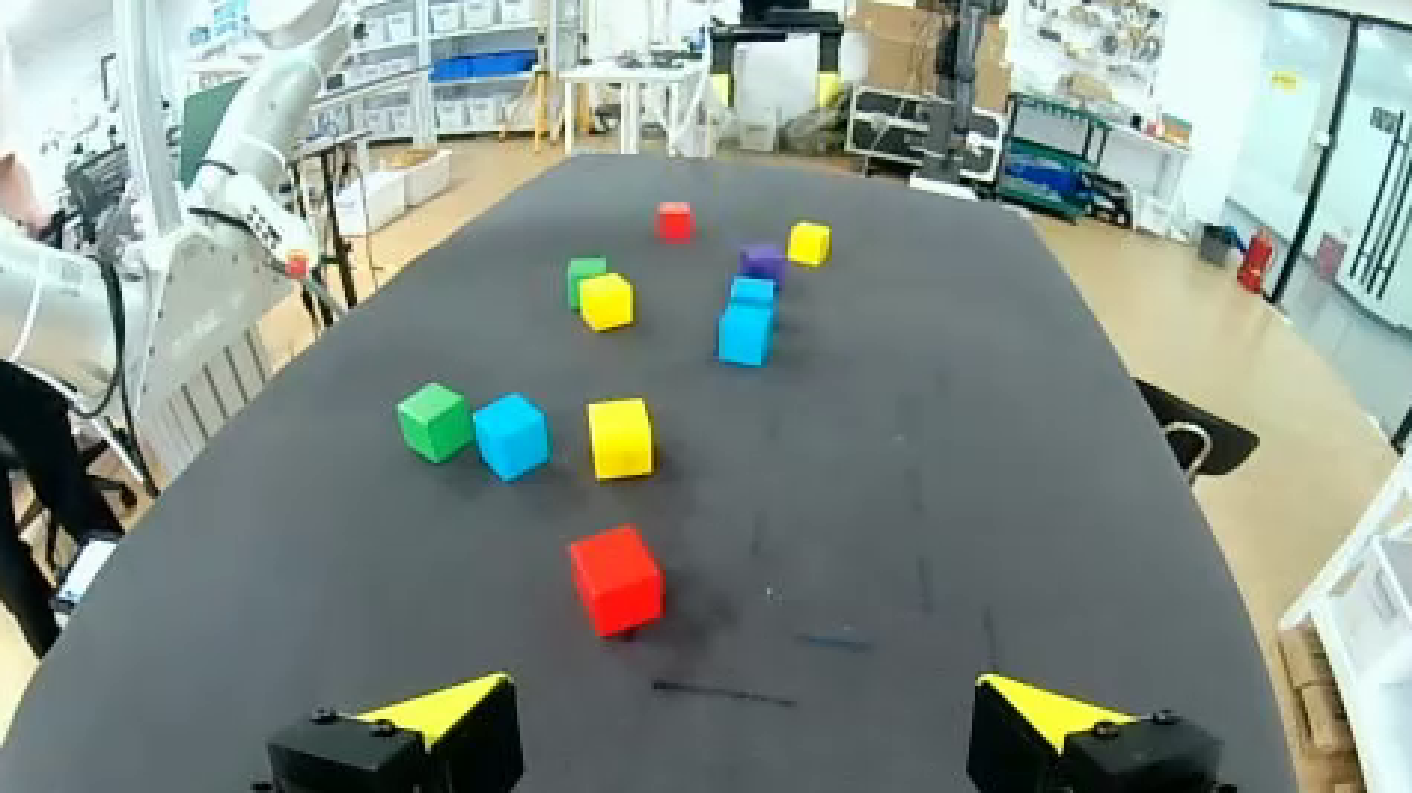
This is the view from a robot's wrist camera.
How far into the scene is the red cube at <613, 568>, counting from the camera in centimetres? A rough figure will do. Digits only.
25

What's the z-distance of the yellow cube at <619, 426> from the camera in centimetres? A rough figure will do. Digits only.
32

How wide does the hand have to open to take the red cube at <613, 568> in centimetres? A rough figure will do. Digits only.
3

